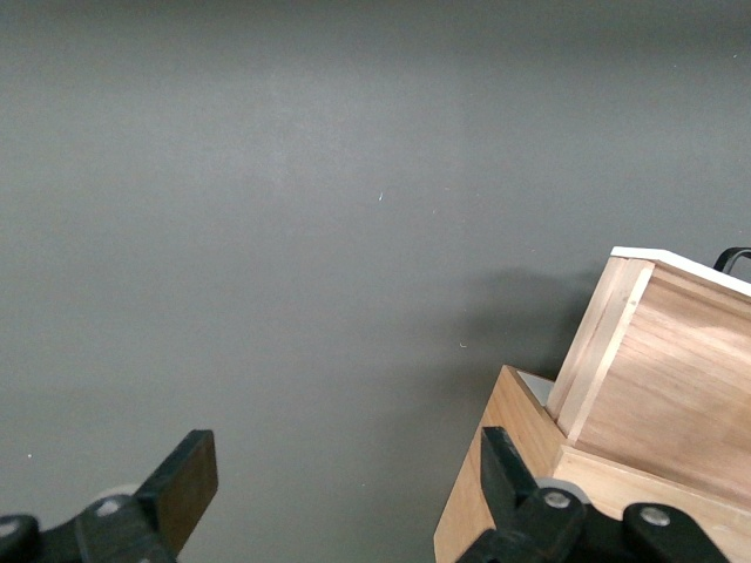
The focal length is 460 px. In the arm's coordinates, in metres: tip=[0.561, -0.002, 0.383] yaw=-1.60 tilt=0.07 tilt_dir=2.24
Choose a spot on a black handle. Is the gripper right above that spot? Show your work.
Black handle: at (723, 264)
Going straight down, the gripper lands at: (388, 294)
Error right in the image ≈ 0.294 m
Error up in the image ≈ 0.046 m
Image right, in the arm's axes = (cos(yaw), sin(yaw)) = (cos(-1.60), sin(-1.60)) = (-0.029, -1.000)
Image up, in the arm's axes = (-sin(yaw), cos(yaw)) = (1.000, -0.029)
Move = error right × image right + error up × image up = 0.294 × (-0.029, -1.000) + 0.046 × (1.000, -0.029) = (0.037, -0.295) m
Goal = tip + move = (0.561, -0.002) + (0.037, -0.295) = (0.598, -0.297) m
Distance to move = √(0.037² + (-0.295)²) = 0.297 m
Lined up (within 0.02 m)? 0.297 ≥ 0.02, so no
